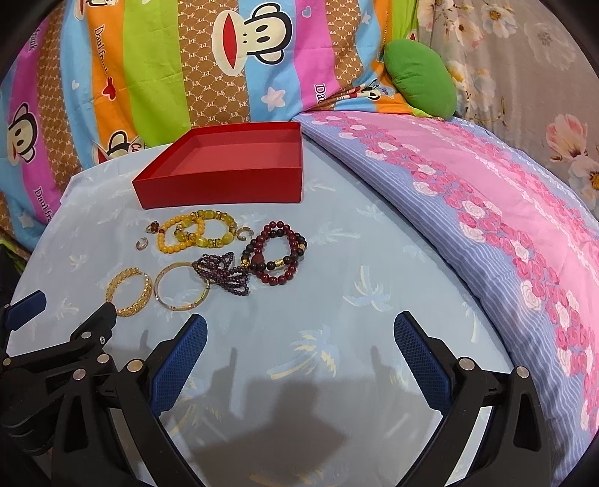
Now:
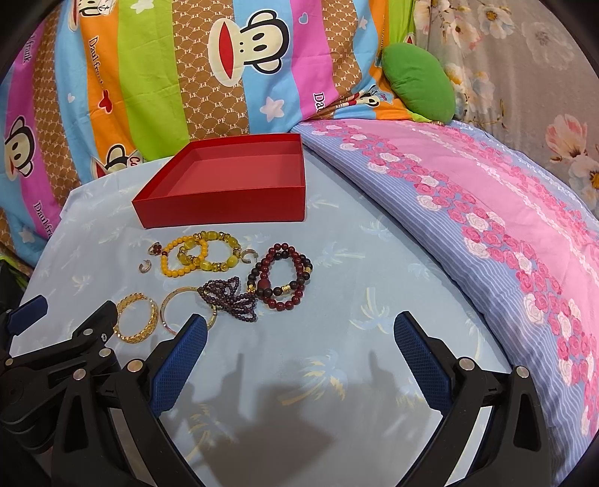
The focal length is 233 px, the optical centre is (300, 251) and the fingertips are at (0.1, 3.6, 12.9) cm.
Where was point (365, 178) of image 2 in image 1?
[363, 165]
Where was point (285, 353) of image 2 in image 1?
[276, 327]
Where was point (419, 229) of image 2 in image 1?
[415, 212]
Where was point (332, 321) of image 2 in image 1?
[325, 296]
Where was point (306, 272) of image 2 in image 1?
[300, 249]
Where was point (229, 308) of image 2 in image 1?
[222, 281]
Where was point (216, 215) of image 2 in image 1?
[214, 196]
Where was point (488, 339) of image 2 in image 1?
[484, 323]
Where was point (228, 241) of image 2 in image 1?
[225, 219]
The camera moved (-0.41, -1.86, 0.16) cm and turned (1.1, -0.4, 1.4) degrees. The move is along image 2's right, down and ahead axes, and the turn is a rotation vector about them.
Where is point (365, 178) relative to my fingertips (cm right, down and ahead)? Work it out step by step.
Same point in image 1: (363, 165)
Lens distortion: too large to triangulate
Depth by eye ≈ 32.3 cm
Right of the camera ≈ 9.6 cm
Down from the camera ≈ -10.8 cm
From the fingertips = (right, down, depth) - fingertips = (9.6, -10.8, 32.3) - (0.1, 3.6, 12.9) = (9.5, -14.4, 19.4) cm
If I closed now, would that point be between the fingertips? no
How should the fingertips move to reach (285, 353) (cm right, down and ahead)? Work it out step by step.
Same point in image 1: (276, 327)
Lens distortion: too large to triangulate
Depth by eye ≈ 17.4 cm
Right of the camera ≈ -1.3 cm
Down from the camera ≈ 8.2 cm
From the fingertips = (right, down, depth) - fingertips = (-1.3, 8.2, 17.4) - (0.1, 3.6, 12.9) = (-1.4, 4.6, 4.5) cm
If I closed now, would that point be between the fingertips? no
